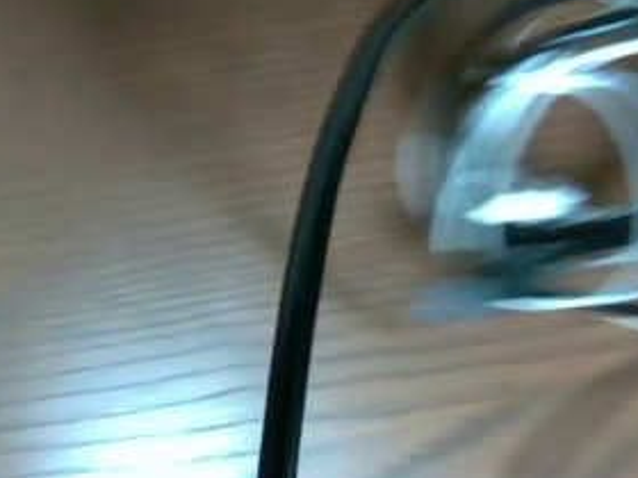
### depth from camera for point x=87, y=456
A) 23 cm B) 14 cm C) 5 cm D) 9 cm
A

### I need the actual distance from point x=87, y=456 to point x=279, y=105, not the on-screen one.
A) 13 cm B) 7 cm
A

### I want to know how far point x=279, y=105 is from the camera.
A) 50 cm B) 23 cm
B

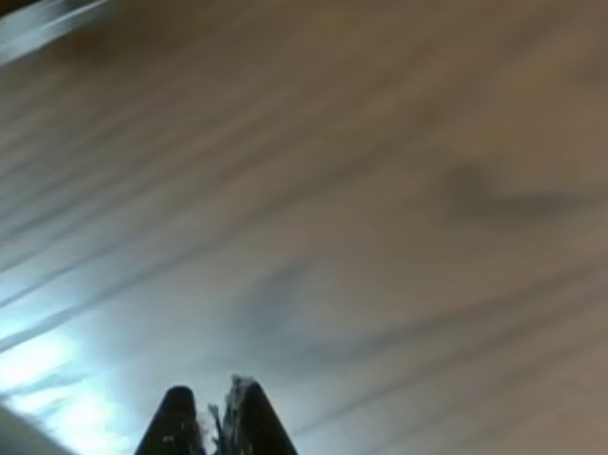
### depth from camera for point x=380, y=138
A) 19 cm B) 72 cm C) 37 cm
A

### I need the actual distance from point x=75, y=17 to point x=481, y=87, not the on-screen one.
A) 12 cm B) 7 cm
A

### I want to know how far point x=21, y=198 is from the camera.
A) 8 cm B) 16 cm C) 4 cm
B

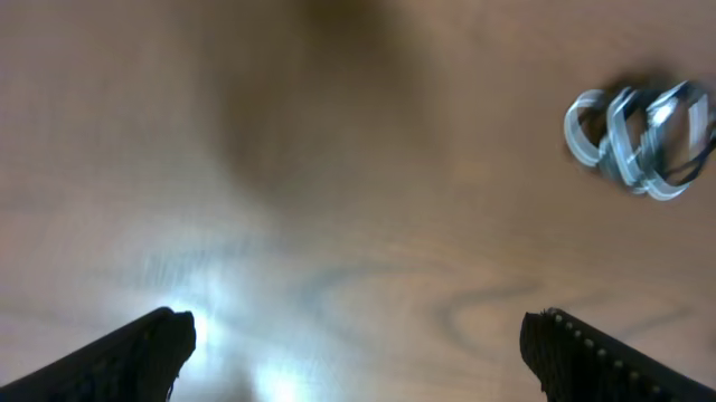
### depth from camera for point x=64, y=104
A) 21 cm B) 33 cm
A

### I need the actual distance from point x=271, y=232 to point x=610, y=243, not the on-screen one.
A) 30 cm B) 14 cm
A

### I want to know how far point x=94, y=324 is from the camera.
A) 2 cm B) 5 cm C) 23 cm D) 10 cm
C

